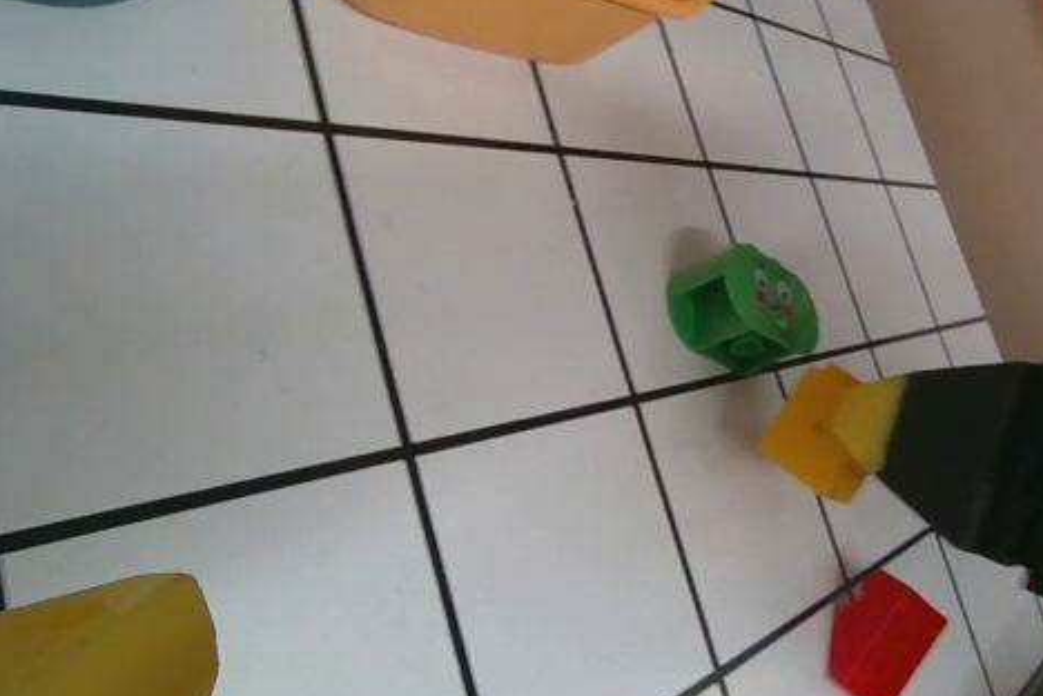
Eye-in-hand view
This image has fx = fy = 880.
Question: Would a gripper nudging the red lego @ (888, 630) straight to the image's vertical midline push it left or right?
Answer: left

Question: Is the yellow lego @ (843, 418) lost if only the right half of the frame is kept?
Answer: no

Question: A graduated filter darkens the photo progressively toward its bottom edge. Which of the yellow lego @ (843, 418) or the red lego @ (888, 630) gets darkened more?
Answer: the red lego

Question: To set a cup down as far from the green lego @ (743, 311) as possible, which side of the image should it go on, right or left?
Answer: left

